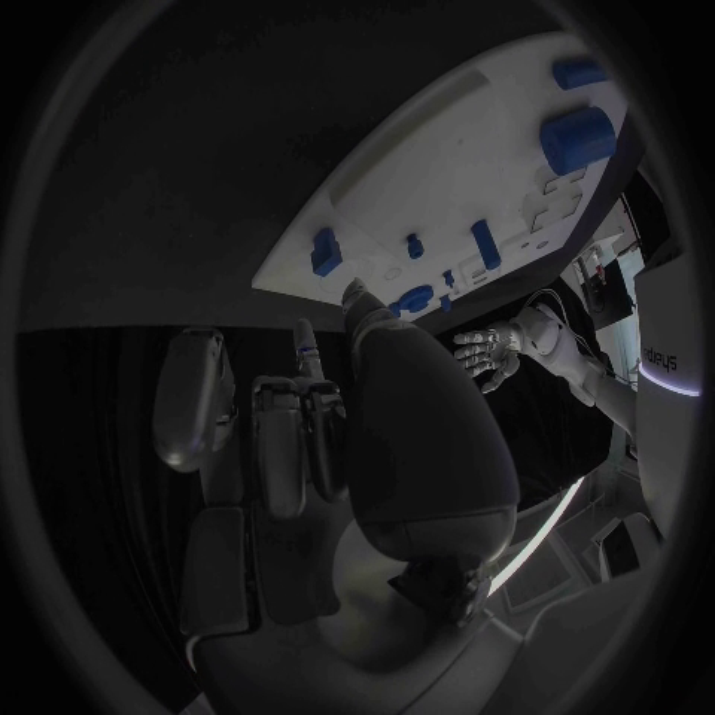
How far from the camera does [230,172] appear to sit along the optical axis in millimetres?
85

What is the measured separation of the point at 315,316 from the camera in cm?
31.4

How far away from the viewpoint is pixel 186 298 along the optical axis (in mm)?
166

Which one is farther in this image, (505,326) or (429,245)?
(505,326)

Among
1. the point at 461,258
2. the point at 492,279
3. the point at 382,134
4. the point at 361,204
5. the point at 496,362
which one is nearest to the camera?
the point at 382,134

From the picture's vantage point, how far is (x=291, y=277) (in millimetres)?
196

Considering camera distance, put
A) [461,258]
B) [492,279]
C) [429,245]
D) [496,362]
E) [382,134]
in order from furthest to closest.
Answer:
[496,362], [492,279], [461,258], [429,245], [382,134]

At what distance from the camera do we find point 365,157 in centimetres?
9.5

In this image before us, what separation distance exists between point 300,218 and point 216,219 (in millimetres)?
62

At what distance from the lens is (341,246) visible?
172 millimetres

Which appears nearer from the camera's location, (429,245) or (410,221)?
(410,221)

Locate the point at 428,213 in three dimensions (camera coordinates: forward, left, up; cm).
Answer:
(13.4, -5.8, 9.0)

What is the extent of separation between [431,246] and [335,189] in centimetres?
11.2

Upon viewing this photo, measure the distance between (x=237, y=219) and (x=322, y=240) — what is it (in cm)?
6.6

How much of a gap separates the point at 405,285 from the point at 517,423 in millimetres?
1092

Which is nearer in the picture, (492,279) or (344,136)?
(344,136)

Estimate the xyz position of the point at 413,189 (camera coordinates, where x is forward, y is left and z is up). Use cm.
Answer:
(11.1, -3.9, 8.9)

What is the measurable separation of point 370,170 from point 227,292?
17.5cm

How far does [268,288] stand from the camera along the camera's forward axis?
0.653 feet

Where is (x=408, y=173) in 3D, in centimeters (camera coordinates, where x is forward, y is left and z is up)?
(9.8, -3.3, 8.9)

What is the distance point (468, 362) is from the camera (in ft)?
1.399

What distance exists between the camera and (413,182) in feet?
0.345

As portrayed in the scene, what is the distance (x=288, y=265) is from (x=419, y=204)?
0.402 ft
